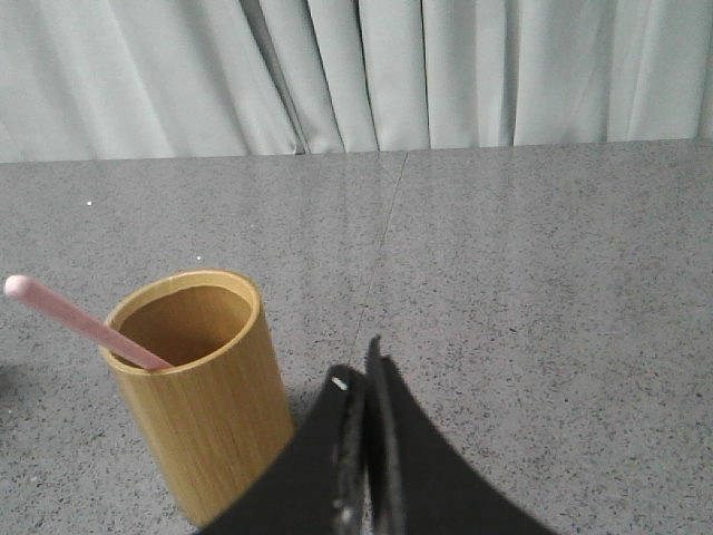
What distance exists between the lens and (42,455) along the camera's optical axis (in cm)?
38.2

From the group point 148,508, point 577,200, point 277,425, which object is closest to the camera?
point 277,425

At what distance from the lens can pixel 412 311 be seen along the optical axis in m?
0.46

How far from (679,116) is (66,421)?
0.71 m

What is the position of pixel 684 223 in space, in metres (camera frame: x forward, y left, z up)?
(0.523, -0.313, 0.030)

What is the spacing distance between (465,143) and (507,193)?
14.3 cm

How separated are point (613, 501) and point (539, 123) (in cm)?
50.0

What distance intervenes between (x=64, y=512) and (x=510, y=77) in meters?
0.63

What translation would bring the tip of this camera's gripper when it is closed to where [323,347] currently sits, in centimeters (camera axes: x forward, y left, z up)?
(32.4, 2.7, -4.2)

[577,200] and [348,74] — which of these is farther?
[348,74]

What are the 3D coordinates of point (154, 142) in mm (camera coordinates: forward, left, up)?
(825, 297, 168)

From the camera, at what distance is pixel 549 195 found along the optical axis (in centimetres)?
59.9

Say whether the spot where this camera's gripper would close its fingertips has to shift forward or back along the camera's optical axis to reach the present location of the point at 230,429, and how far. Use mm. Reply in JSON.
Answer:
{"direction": "forward", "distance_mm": 164}

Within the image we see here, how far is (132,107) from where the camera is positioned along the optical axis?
0.80m

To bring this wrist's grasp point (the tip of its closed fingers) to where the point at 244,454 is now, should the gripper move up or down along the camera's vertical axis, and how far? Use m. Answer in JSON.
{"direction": "down", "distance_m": 0.074}

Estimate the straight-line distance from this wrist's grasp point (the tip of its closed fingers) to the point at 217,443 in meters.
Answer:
0.19

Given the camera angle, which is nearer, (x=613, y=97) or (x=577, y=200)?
(x=577, y=200)

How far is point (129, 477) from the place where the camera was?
0.36 m

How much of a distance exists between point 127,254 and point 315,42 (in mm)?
347

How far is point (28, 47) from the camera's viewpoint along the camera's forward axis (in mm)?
772

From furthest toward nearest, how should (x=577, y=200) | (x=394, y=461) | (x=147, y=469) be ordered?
(x=577, y=200) > (x=147, y=469) > (x=394, y=461)

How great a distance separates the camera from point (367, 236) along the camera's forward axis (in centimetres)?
57.4

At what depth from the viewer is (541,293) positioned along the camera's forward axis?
463 millimetres

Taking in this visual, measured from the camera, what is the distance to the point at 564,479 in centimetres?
32.1

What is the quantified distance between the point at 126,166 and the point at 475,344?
2.026ft

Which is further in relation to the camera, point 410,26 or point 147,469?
point 410,26

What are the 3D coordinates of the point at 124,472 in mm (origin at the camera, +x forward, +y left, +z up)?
(362, 149, -142)
